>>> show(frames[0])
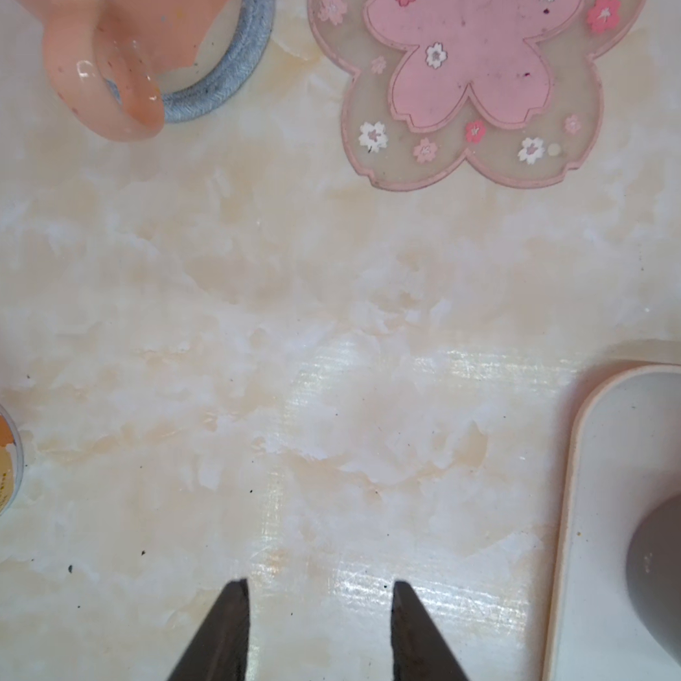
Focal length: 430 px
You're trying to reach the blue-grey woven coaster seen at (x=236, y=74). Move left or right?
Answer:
left
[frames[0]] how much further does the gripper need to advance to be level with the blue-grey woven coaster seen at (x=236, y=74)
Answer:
approximately 19.1 cm
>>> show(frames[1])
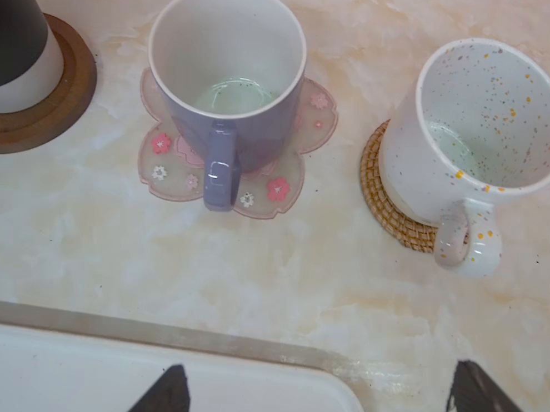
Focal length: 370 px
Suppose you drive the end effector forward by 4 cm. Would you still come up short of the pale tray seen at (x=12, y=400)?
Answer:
yes
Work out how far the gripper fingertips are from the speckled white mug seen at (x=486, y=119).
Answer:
approximately 22.8 cm
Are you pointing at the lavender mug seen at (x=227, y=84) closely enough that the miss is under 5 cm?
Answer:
no
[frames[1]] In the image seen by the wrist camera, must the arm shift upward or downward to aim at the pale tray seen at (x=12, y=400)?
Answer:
down
